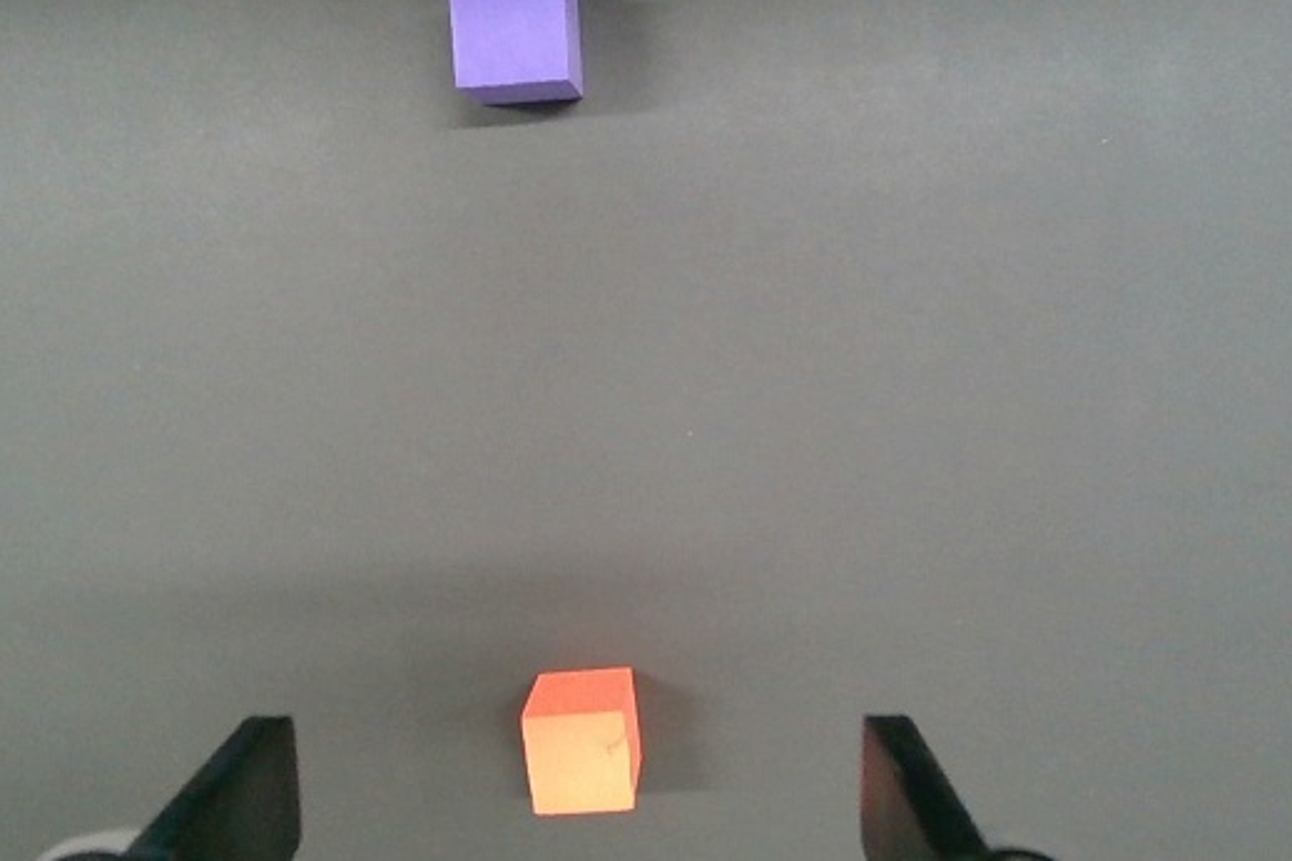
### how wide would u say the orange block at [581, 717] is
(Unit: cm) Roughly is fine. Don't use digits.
Seven centimetres

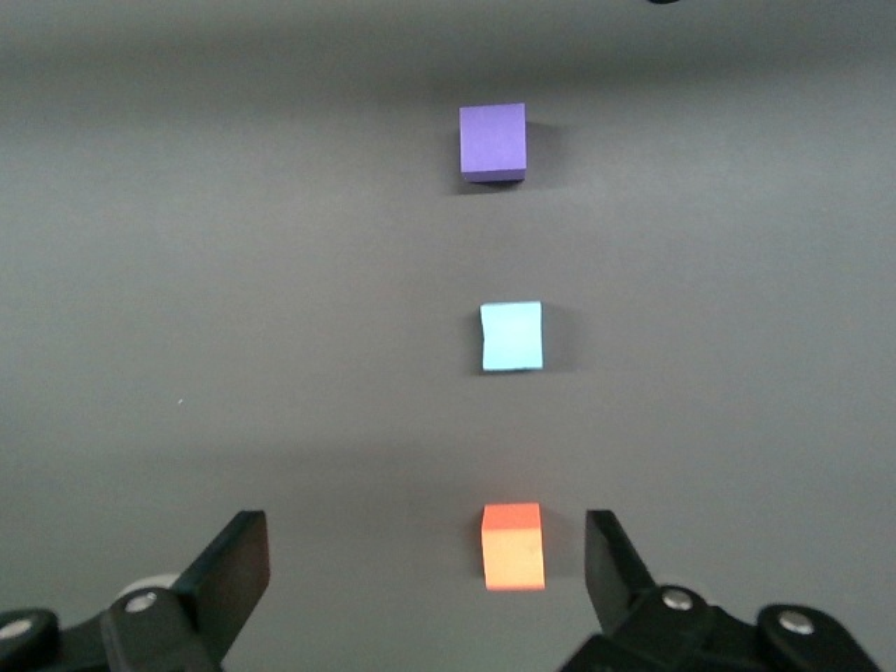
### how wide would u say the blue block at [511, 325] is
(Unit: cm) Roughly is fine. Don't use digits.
Six centimetres

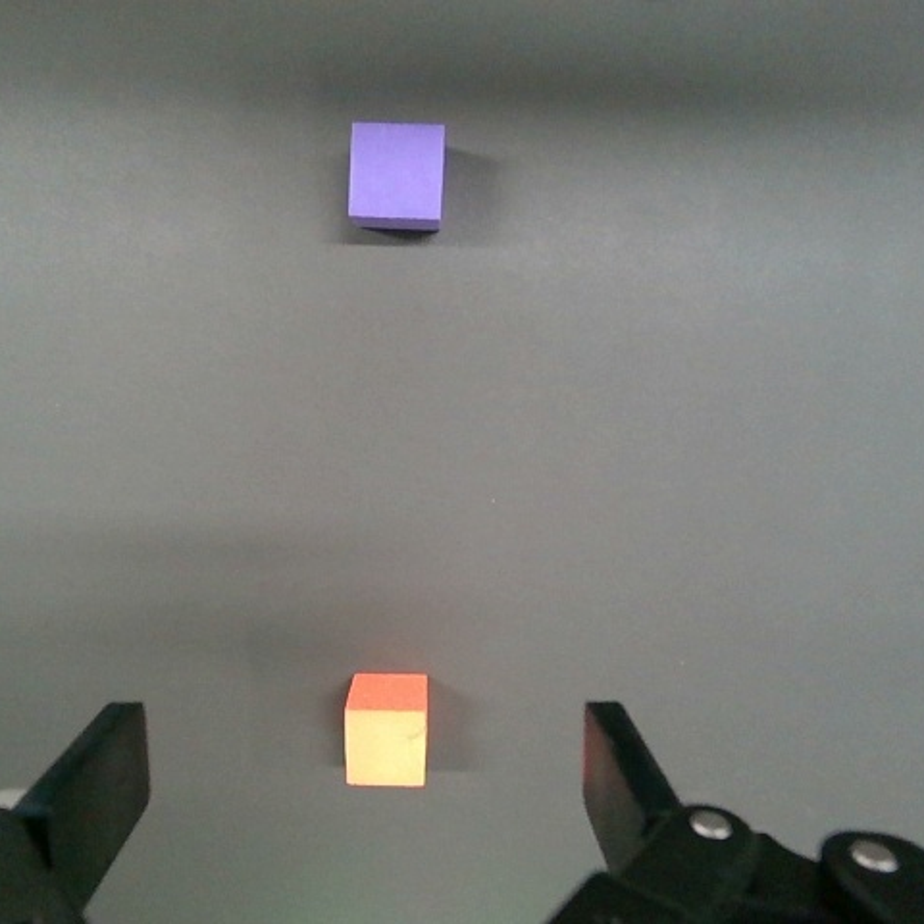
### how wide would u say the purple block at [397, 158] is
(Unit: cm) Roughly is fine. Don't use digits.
Six centimetres

